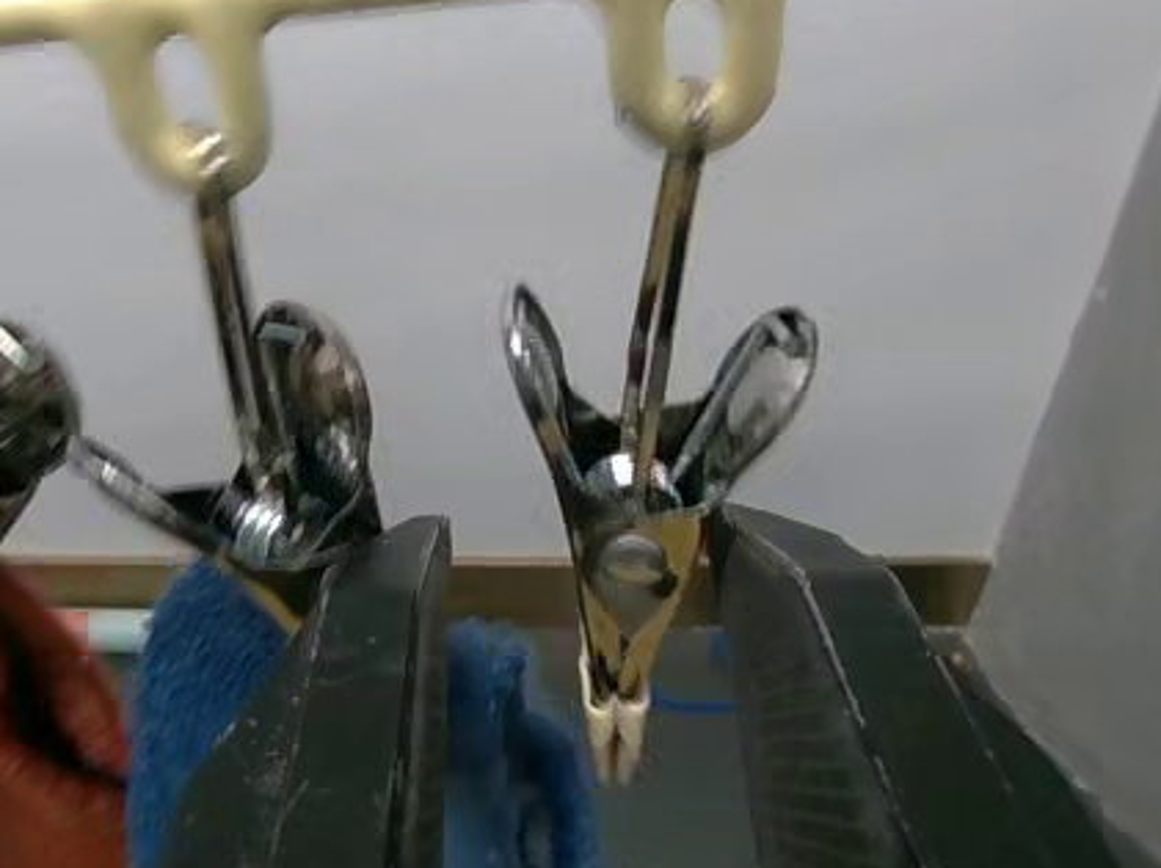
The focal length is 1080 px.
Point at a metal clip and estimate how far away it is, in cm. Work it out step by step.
Location: (641, 478)
Edge pixels: (543, 459), (799, 404)
Size in pixels = sqrt((799 - 543)^2 + (459 - 404)^2) = 262 px
Actual size ≈ 2.6 cm
Depth = focal length * actual size / size in pixels = 1080 * 2.6 / 262 = 10.7 cm
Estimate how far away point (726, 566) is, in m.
0.10
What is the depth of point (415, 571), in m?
0.09
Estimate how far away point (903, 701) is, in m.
0.07
